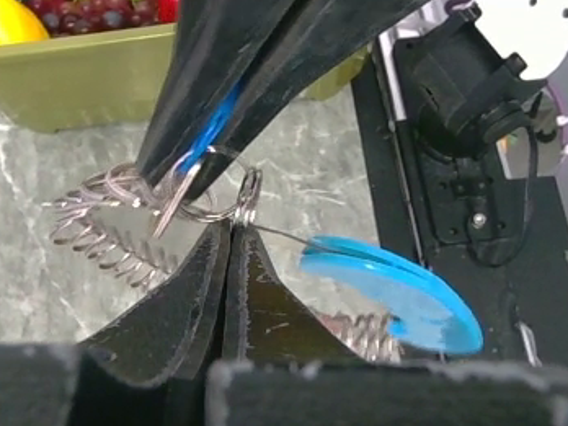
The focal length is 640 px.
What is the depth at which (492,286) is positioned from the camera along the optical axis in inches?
20.74

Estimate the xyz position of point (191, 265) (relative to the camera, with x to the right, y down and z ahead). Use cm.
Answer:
(-1.7, 0.9, 11.5)

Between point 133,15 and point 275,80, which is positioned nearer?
point 275,80

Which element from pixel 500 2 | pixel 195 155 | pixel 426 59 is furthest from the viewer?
pixel 426 59

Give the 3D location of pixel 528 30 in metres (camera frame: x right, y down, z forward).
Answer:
(0.157, -0.118, 0.408)

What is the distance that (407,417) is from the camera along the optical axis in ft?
0.109

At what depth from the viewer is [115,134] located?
56.9 centimetres

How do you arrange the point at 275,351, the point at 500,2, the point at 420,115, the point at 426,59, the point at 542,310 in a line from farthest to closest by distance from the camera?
the point at 420,115, the point at 542,310, the point at 426,59, the point at 500,2, the point at 275,351

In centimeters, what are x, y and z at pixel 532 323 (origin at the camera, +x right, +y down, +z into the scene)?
(19.6, 8.7, 51.8)

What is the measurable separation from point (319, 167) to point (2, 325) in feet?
0.963

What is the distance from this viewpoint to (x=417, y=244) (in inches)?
21.32

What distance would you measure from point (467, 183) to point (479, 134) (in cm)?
8.3

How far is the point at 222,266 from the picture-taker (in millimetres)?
116

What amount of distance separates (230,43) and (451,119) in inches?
13.85

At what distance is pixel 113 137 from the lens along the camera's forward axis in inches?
22.36

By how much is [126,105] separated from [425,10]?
29.5 centimetres

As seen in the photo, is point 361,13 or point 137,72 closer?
point 361,13

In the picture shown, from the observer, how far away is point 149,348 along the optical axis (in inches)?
3.12

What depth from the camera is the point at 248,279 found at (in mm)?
108

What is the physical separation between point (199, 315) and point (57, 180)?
500 mm

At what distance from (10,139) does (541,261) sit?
1.547 feet

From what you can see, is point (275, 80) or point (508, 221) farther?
point (508, 221)

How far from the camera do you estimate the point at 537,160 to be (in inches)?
21.74
